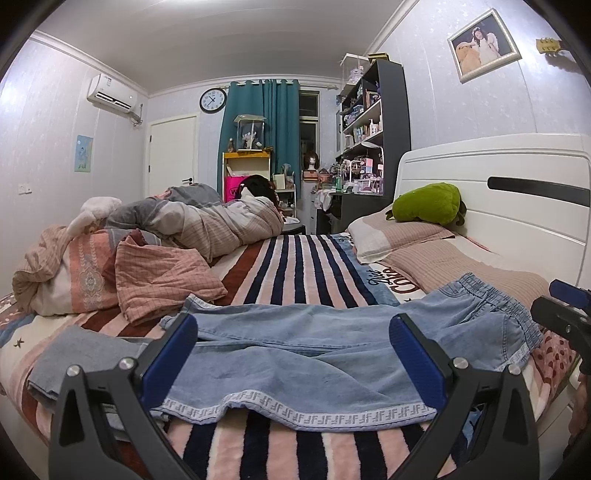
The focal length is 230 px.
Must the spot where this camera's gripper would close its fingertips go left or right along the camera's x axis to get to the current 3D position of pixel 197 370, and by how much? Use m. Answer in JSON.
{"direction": "left", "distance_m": 0.159}

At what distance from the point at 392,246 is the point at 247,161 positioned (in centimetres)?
246.6

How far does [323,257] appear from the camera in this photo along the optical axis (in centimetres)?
102.8

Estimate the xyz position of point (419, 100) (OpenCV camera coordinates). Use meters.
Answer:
(0.957, -1.129, 1.257)

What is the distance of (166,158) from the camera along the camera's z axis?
9.392ft

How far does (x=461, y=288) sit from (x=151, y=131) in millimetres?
4005

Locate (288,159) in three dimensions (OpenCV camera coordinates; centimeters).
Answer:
(-6.8, -120.7, 289.2)

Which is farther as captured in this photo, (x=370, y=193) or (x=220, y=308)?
(x=370, y=193)

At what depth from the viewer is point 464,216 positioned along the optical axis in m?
0.833

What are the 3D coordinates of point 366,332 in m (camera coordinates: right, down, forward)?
(0.153, 0.176, 0.437)

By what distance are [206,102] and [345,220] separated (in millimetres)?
2798

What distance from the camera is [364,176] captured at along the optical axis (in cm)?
214.9

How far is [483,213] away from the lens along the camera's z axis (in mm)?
718

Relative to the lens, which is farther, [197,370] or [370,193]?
[370,193]

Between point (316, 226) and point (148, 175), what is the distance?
106.84 inches

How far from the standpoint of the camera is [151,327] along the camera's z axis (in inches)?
16.56

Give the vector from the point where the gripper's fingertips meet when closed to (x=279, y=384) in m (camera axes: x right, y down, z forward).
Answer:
(-0.021, 0.160, 0.153)

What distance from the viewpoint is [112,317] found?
1.364ft

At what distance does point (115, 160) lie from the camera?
2123 mm

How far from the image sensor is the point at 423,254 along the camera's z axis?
74.2cm

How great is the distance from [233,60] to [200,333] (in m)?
3.189

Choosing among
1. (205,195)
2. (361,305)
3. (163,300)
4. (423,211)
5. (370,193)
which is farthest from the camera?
(370,193)

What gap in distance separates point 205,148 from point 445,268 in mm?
3239

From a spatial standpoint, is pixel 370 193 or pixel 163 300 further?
pixel 370 193

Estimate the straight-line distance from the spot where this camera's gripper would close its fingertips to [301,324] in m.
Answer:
0.363

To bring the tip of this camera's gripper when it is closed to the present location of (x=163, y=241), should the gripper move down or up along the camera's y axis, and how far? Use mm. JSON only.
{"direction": "up", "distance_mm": 63}

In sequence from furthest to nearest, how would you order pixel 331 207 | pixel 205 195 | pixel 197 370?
pixel 331 207
pixel 205 195
pixel 197 370
